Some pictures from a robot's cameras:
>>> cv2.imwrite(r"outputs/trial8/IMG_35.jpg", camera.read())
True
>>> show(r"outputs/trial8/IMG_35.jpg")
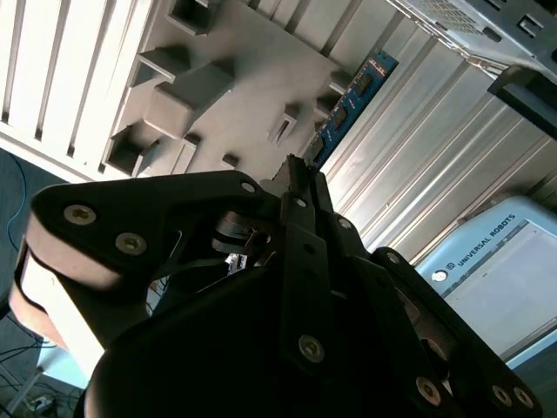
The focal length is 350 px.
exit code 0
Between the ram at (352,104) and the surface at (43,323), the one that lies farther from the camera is the ram at (352,104).
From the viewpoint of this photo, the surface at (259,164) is 387 mm away.
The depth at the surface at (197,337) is 66 mm.
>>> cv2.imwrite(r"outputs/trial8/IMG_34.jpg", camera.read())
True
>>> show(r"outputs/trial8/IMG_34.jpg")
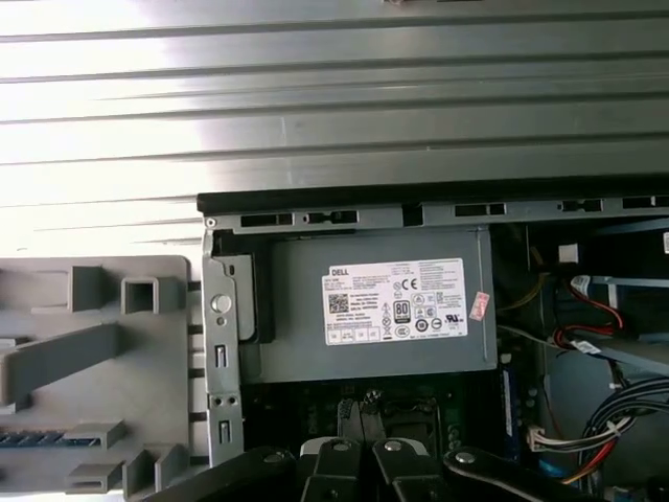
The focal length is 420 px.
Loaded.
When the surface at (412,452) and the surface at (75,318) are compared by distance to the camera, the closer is the surface at (412,452).
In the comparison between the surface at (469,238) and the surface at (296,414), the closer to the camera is the surface at (469,238).
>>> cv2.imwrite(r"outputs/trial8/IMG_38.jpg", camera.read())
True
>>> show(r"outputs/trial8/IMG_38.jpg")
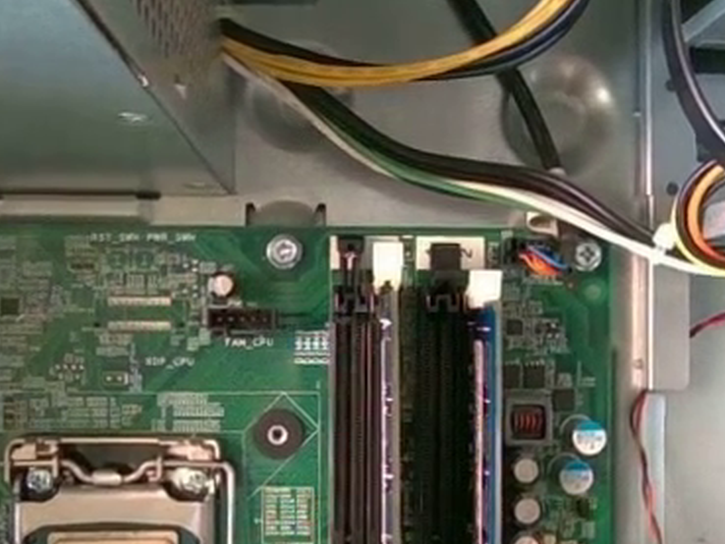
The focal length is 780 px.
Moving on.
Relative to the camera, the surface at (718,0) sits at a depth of 178 mm.
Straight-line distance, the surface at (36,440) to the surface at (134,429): 22 mm.
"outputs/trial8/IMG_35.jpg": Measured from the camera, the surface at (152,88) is 354 mm away.
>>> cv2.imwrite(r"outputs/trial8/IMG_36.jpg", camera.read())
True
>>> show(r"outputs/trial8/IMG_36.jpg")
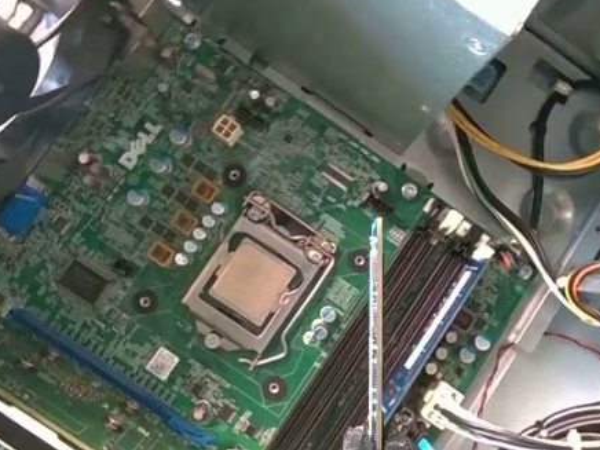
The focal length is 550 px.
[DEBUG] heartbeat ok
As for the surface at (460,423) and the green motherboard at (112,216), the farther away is the green motherboard at (112,216).
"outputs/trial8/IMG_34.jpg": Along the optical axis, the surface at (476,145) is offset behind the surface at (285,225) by 170 mm.
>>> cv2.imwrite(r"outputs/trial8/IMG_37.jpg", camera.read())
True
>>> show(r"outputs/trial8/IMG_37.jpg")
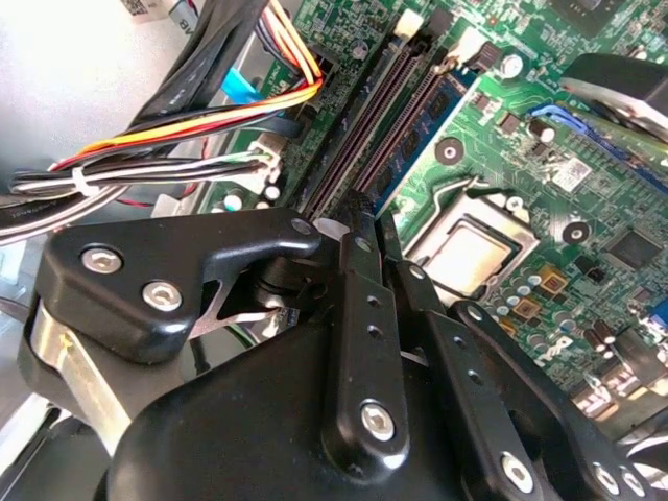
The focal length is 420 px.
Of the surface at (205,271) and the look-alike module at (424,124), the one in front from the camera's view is the surface at (205,271).
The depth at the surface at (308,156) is 174 mm.
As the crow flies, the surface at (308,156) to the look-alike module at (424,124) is 49 mm.
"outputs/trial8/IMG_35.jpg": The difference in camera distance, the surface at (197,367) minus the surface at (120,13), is -266 mm.
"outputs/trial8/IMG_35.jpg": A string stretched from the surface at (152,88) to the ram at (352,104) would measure 272 mm.
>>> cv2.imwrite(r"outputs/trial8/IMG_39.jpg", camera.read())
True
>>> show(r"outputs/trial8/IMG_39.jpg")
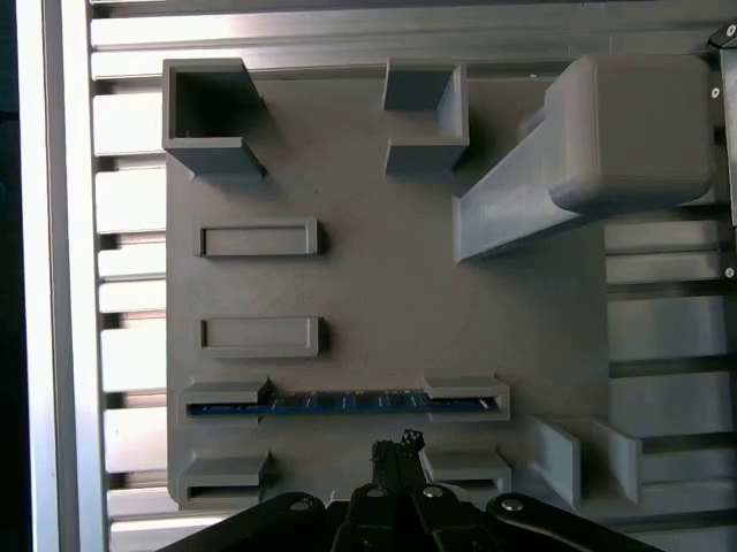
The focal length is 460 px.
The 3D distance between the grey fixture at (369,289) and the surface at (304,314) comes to 34 mm.
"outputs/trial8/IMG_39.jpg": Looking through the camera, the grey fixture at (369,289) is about 223 mm away.
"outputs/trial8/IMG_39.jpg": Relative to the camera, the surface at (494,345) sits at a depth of 224 mm.
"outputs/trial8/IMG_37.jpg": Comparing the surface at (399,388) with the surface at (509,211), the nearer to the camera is the surface at (399,388).
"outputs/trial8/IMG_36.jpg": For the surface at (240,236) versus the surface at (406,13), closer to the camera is the surface at (406,13).
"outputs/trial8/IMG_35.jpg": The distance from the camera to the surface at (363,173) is 387 mm.
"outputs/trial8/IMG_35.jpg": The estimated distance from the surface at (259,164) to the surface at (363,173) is 116 mm.
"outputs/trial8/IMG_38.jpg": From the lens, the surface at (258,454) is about 183 mm away.
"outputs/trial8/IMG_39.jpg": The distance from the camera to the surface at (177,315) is 220 mm.
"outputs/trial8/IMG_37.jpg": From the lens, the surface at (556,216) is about 189 mm away.
